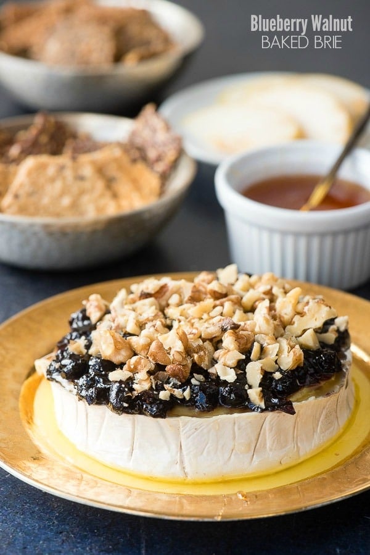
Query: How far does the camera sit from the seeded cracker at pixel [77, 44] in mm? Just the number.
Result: 743
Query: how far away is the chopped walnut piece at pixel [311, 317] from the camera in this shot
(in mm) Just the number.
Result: 446
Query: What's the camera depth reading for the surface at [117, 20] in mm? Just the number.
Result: 774
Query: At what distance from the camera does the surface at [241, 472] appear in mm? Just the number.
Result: 424
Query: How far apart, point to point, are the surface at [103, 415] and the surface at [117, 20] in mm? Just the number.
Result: 410
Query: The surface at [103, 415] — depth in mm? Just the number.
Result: 426
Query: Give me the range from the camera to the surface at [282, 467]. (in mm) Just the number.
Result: 427
